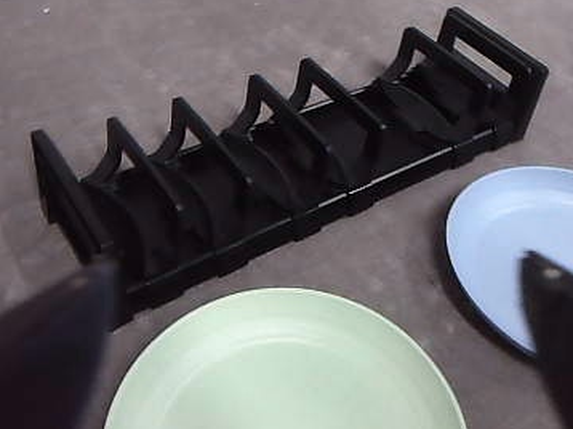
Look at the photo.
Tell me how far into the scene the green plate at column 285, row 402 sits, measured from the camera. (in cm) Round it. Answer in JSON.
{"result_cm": 43}
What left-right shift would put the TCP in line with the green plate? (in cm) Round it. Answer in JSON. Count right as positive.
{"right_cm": -2}
